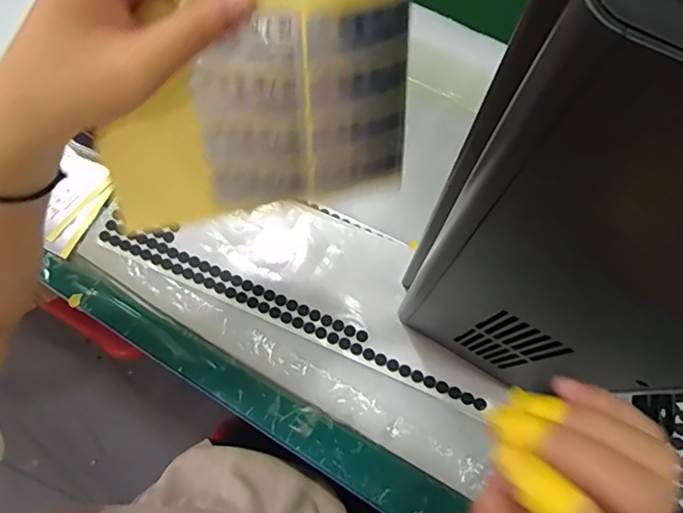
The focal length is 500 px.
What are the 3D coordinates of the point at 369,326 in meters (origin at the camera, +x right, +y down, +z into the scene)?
(0.023, 0.059, 0.425)

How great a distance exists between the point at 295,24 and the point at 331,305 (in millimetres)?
262

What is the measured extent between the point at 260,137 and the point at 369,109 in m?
0.06

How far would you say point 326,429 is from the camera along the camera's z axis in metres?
0.42

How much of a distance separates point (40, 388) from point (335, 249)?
43.49 inches

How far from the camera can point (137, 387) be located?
112.4 cm

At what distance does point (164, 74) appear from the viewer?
208 millimetres

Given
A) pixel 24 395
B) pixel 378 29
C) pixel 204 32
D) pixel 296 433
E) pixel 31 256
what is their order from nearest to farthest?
pixel 204 32 < pixel 378 29 < pixel 31 256 < pixel 296 433 < pixel 24 395

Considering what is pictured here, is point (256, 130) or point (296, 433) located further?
point (296, 433)

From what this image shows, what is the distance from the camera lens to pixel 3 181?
24.3cm

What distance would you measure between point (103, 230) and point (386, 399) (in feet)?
0.98

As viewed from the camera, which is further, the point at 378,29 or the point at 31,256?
the point at 31,256

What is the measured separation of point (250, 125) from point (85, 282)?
0.965 feet

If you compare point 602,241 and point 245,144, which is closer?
point 245,144

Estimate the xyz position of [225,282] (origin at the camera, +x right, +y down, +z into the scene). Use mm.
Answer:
(-103, 23, 439)

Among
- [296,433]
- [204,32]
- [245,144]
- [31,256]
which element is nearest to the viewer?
[204,32]

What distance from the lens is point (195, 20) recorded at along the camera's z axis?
19.9 centimetres

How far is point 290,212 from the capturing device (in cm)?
44.9

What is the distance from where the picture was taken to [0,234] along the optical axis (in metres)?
0.29

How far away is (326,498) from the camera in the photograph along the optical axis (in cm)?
50.7

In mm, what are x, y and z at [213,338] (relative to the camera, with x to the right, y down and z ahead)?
(-112, 71, 433)

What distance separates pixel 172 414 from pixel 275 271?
0.79 m

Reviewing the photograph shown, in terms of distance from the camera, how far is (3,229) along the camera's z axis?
0.28 meters
